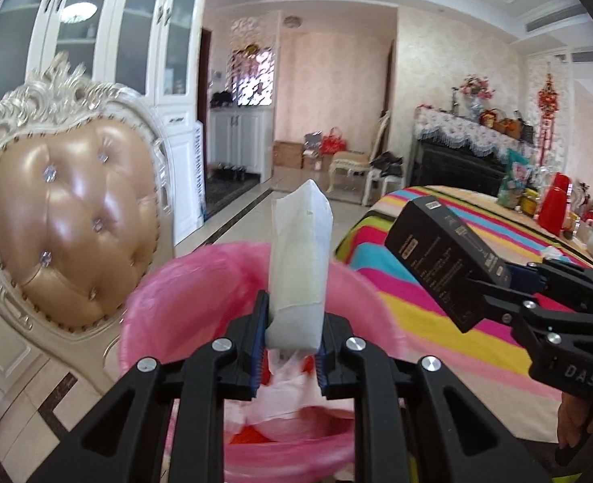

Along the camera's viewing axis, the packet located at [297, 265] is 101 millimetres out.
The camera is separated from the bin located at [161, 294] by 206 millimetres.
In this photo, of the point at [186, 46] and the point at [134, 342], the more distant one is the point at [186, 46].
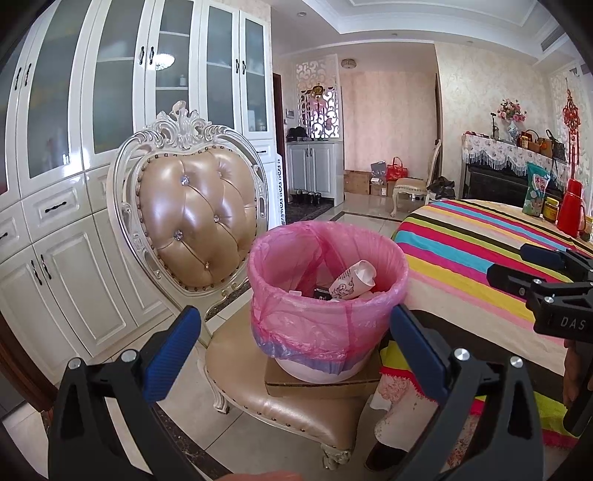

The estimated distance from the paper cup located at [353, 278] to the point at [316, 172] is 3121 millimetres.
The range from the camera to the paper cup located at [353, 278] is 363 millimetres.
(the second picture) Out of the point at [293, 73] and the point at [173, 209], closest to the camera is the point at [173, 209].
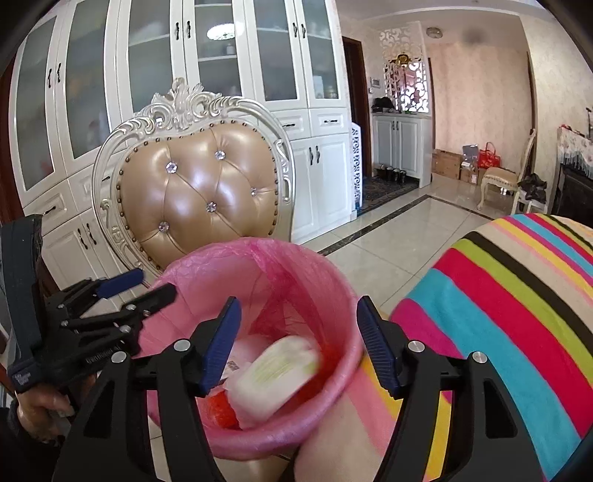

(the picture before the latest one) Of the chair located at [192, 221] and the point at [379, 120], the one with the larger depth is the point at [379, 120].
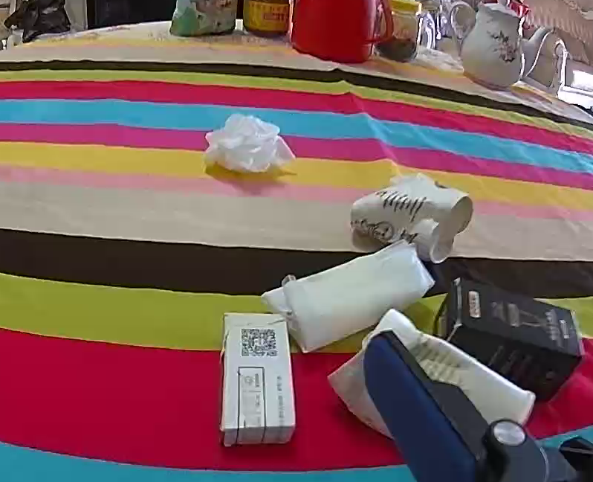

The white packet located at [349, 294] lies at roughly 243 millimetres from the camera.
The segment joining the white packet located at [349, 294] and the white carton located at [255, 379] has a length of 72 millimetres.
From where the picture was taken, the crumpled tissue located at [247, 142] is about 353 millimetres away.
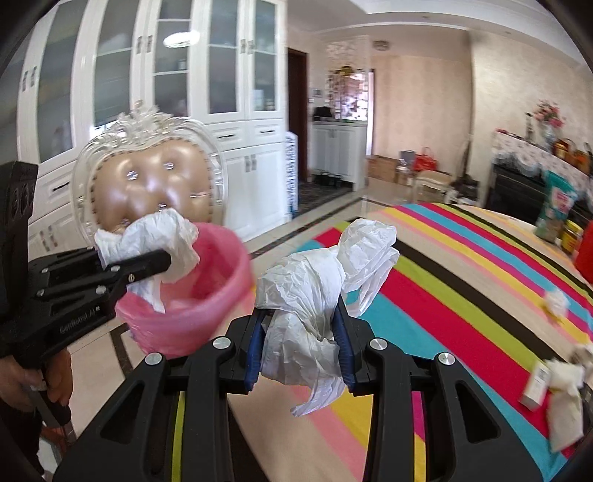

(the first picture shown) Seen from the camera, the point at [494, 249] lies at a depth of 410 millimetres.
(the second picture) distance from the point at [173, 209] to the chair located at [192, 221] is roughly 64 millimetres
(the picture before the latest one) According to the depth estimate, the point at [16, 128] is 374 millimetres from the camera.
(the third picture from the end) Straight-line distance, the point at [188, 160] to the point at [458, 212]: 2514 millimetres.
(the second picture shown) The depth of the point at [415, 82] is 2857 millimetres.
